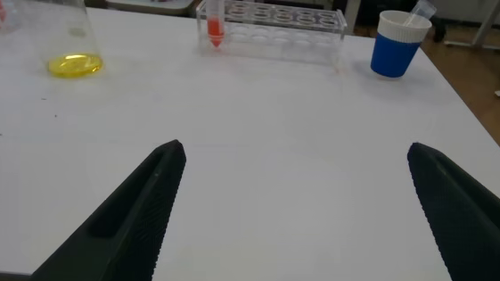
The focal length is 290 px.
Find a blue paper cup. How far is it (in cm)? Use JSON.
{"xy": [398, 38], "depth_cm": 43.4}
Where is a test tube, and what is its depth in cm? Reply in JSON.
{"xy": [217, 30], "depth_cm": 47.2}
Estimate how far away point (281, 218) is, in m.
0.27
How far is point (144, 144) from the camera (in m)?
0.33
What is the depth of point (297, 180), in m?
0.31
